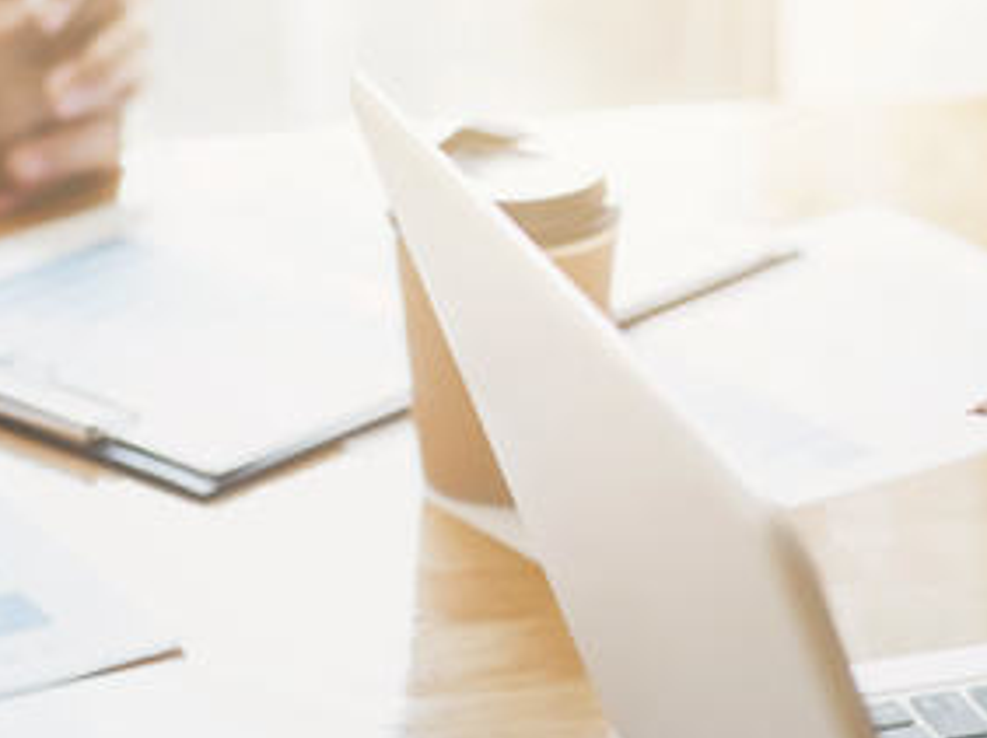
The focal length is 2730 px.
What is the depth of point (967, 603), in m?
0.836
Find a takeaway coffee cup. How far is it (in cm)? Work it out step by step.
Position in the image: (565, 239)
Edges: (432, 487), (551, 155)
Apparent span = sqrt((551 - 432)**2 + (487 - 155)**2) = 353 px
True span ~ 11.5 cm
Distance from the camera = focal length * true span / apparent span = 2730 * 11.5 / 353 = 88.9 cm
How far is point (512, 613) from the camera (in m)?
0.837
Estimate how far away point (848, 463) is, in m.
0.931
